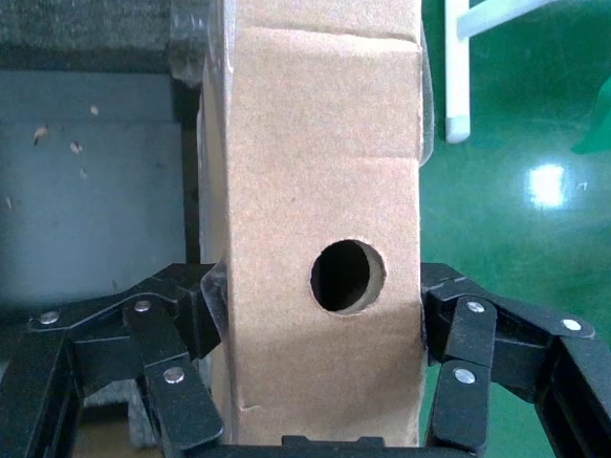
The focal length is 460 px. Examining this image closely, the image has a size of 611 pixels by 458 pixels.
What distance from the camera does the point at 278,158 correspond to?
114 mm

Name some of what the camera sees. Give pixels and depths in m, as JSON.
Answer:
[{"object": "box", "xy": [308, 130], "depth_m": 0.115}]

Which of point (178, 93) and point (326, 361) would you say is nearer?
point (326, 361)

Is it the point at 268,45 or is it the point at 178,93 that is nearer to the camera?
the point at 268,45

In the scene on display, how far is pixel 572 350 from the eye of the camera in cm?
10.1

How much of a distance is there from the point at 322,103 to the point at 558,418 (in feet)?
0.298

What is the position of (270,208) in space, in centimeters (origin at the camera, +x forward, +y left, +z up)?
(11.4, 0.9, 0.5)

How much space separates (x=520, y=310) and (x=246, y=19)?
0.098 metres

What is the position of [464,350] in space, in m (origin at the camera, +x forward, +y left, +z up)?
(0.097, -0.033, -0.026)

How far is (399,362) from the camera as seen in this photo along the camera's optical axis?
0.124 m

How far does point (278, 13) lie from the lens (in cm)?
11.2

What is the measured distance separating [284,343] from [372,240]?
0.035 m

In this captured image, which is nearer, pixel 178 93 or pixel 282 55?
pixel 282 55

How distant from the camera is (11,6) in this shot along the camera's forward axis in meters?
0.277

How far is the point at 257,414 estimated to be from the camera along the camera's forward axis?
11.6cm

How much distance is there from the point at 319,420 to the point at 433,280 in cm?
5.0

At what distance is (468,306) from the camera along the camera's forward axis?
114 mm

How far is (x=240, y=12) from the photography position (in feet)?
0.360
